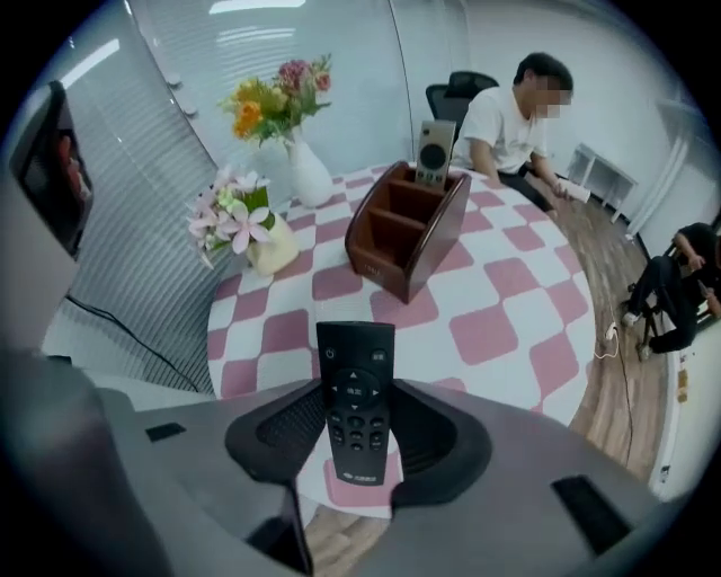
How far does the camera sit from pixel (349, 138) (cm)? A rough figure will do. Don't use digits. fifty-eight centimetres
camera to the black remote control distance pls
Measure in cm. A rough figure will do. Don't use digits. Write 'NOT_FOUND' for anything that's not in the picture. ten centimetres
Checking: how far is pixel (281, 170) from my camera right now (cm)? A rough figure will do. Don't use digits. forty-six centimetres
